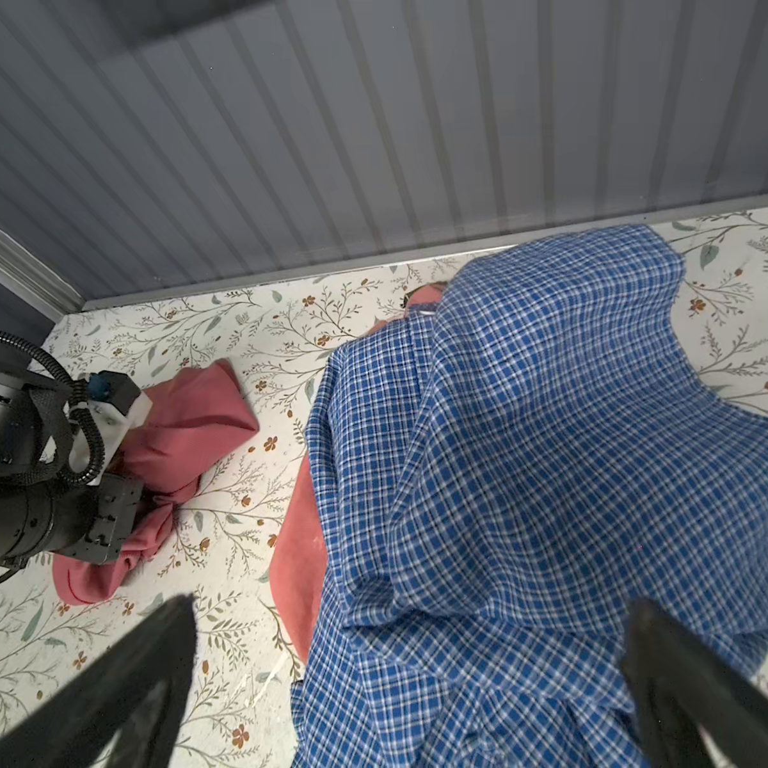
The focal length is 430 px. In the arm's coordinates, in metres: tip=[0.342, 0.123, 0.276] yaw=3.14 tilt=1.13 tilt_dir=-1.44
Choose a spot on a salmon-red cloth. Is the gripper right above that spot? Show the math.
Salmon-red cloth: at (299, 558)
Spot straight below the gripper: (480, 665)
Gap right in the image ≈ -0.124 m
Gap up in the image ≈ 0.067 m
Image right, in the arm's axes = (cos(yaw), sin(yaw)) = (cos(3.14), sin(3.14)) = (-1.000, 0.002)
Image up, in the arm's axes = (-sin(yaw), cos(yaw)) = (-0.002, -1.000)
Move = gap right * image right + gap up * image up = -0.124 * (-1.000, 0.002) + 0.067 * (-0.002, -1.000) = (0.124, -0.067) m
Target = tip + move = (0.342, 0.123) + (0.124, -0.067) = (0.466, 0.056) m
Distance to move = sqrt(0.124^2 + (-0.067)^2) = 0.141 m
Lined up (within 0.02 m)? 0.141 >= 0.02, so no
